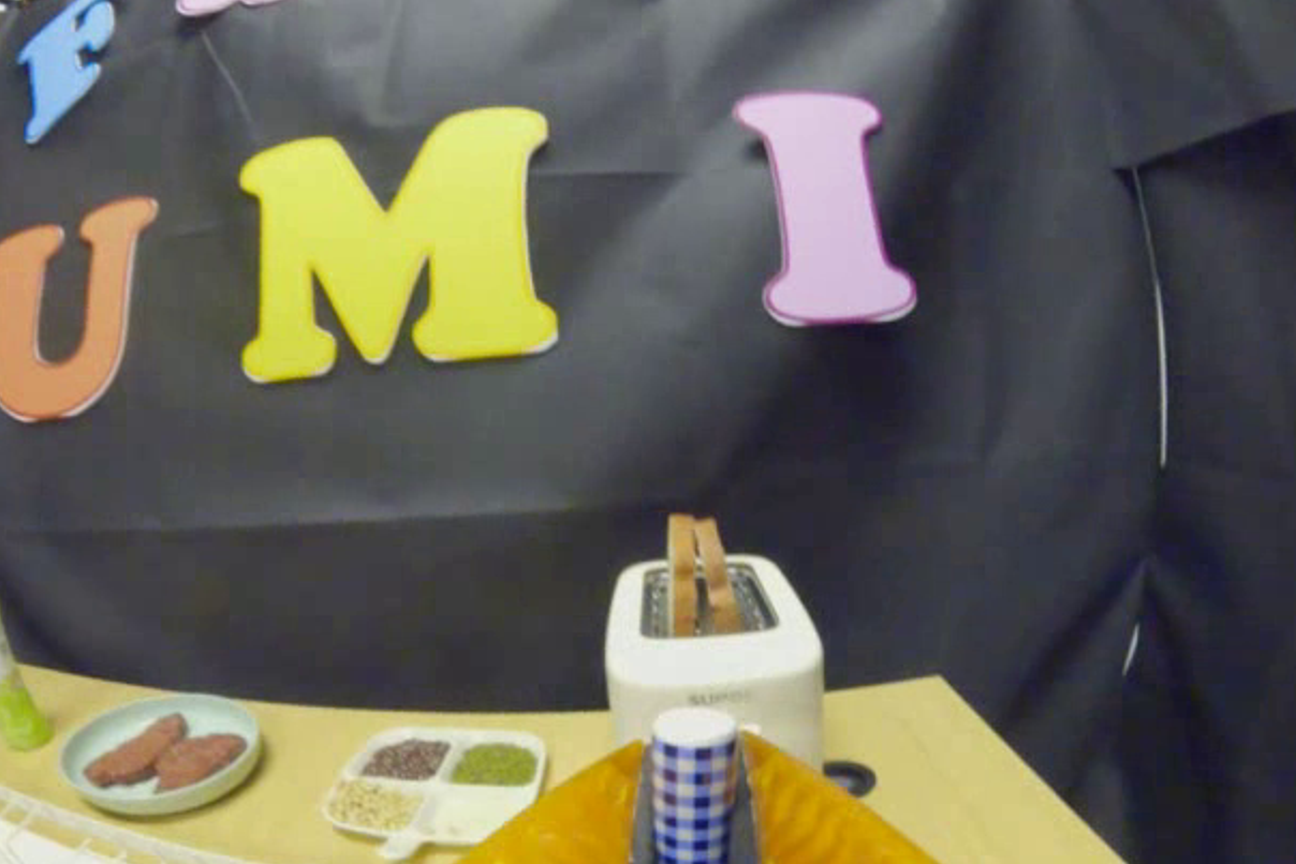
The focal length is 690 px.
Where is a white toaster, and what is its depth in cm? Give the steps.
Pixel: (737, 672)
Edge pixels: (606, 660), (820, 660)
Size in the image = 820 − 606 = 214 px
True size ≈ 11.6 cm
Depth = focal length × true size ÷ size in the image = 690 × 11.6 ÷ 214 = 37.4 cm
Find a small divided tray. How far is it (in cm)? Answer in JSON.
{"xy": [413, 811], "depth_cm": 41.2}
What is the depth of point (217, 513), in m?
0.62
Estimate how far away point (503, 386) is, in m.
0.66
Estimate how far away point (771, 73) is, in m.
0.65
